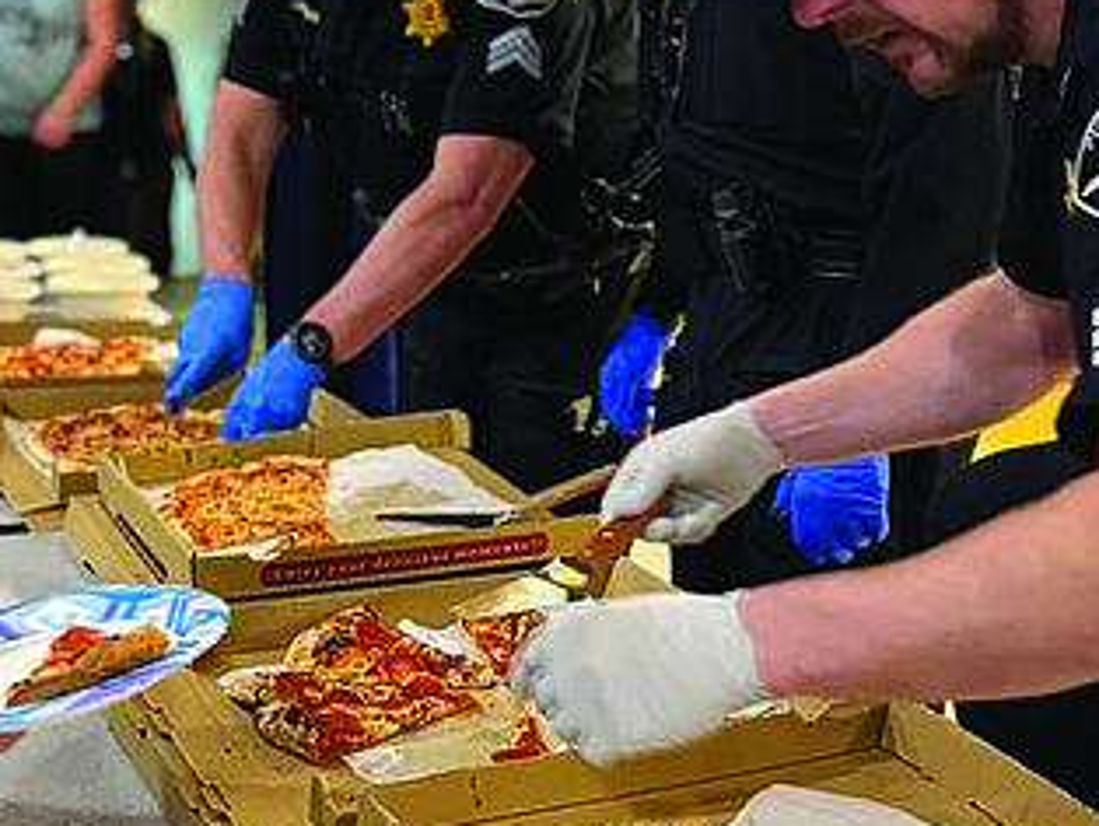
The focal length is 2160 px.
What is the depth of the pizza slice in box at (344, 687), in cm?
169.8
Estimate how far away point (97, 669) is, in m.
1.49
